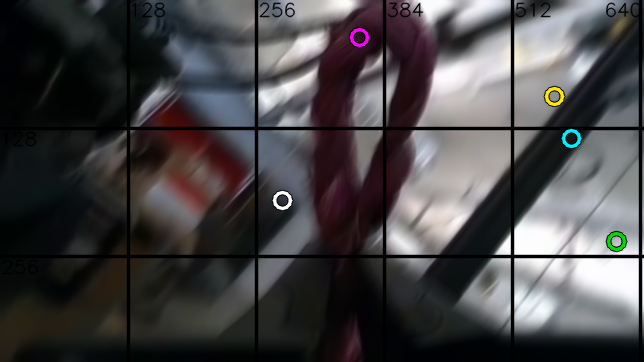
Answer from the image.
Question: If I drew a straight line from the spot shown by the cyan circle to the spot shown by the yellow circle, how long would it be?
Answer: 8.8 feet.

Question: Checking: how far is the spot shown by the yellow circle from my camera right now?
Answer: 8.9 feet.

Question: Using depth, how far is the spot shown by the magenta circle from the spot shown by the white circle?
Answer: 14.8 feet.

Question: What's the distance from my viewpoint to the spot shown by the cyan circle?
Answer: 1.4 feet.

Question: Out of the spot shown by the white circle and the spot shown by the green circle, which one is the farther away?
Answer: The spot shown by the white circle.

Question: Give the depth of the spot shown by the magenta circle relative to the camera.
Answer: 0.3 feet.

